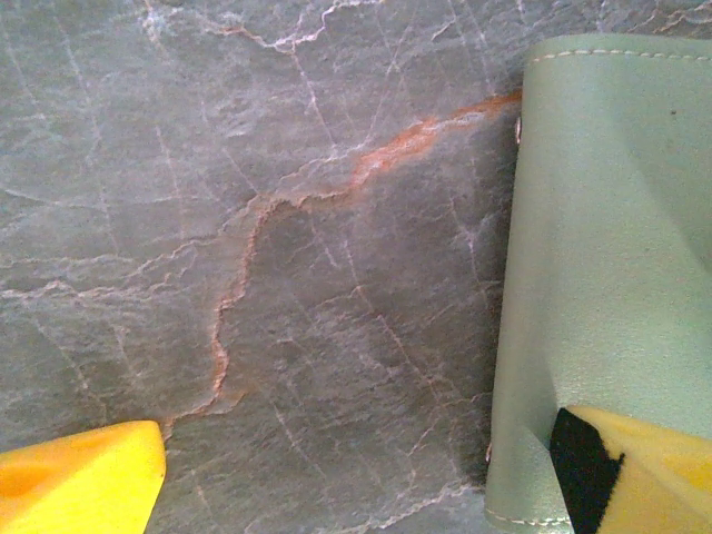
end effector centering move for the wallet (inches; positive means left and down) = -2.1, -0.8
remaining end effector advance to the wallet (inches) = 0.3
